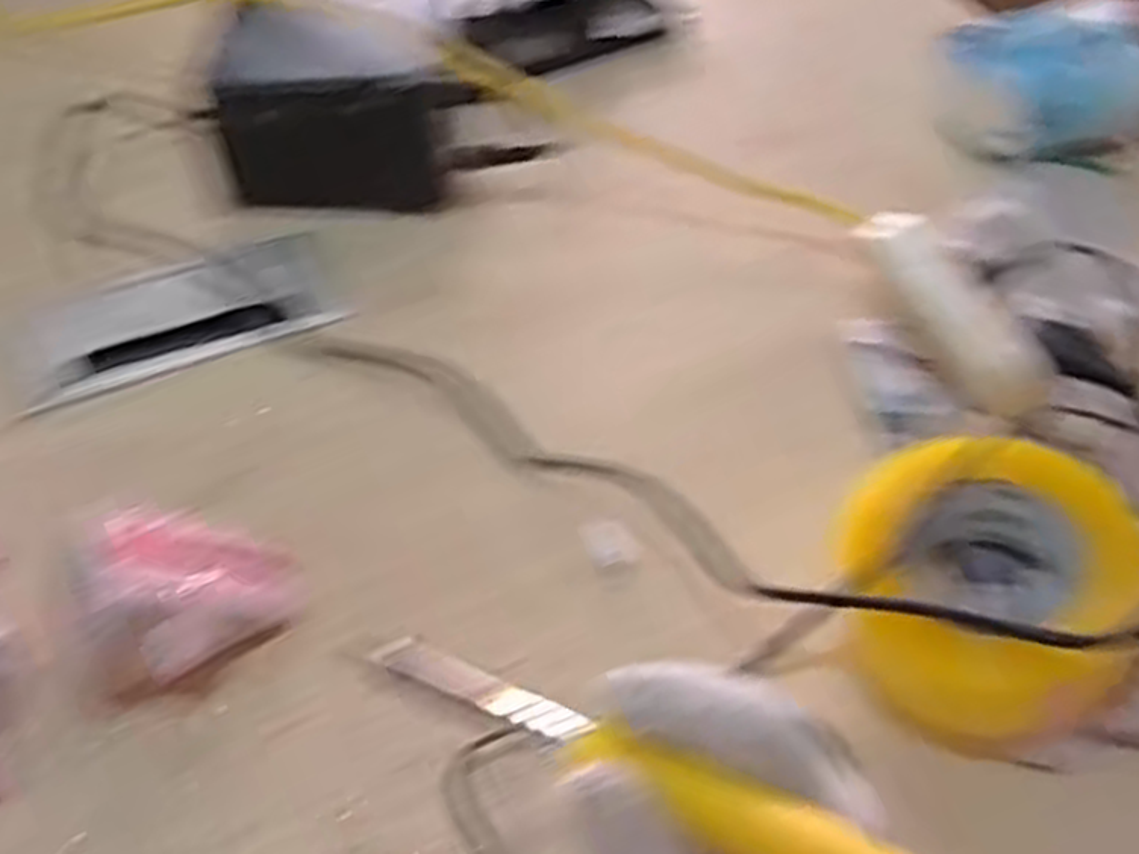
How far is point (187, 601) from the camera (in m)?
0.47
